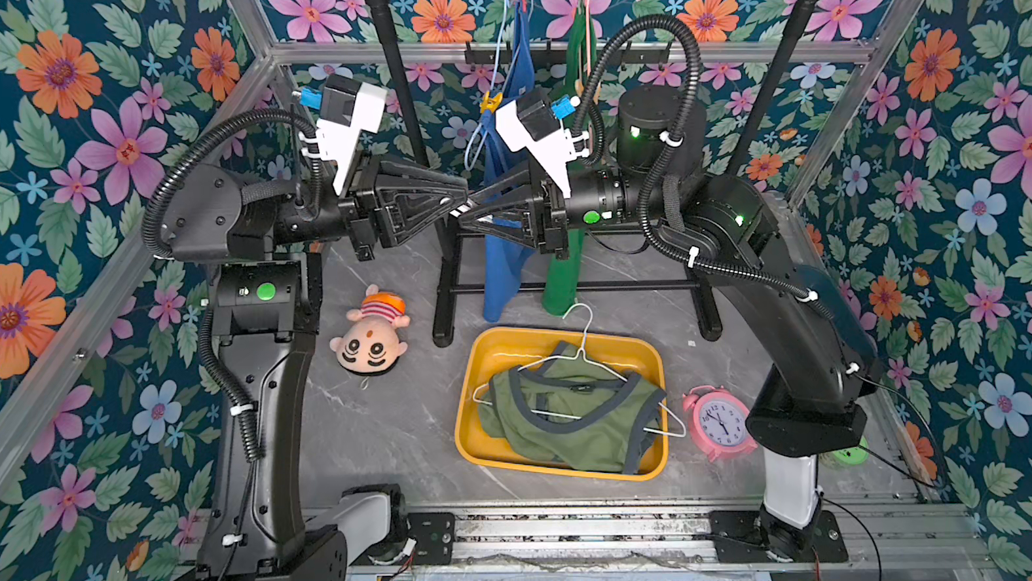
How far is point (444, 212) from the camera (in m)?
0.44
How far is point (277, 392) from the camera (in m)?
0.40
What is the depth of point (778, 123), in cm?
110.5
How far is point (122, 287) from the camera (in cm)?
61.0
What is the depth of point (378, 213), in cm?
41.3
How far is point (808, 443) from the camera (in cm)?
47.6
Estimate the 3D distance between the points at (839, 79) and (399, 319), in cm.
104.5
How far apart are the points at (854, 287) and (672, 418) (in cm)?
56.9
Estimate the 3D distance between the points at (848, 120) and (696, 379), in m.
0.67
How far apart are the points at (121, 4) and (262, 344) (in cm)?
57.9
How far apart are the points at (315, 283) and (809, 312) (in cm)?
45.1
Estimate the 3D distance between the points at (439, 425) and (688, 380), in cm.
47.7
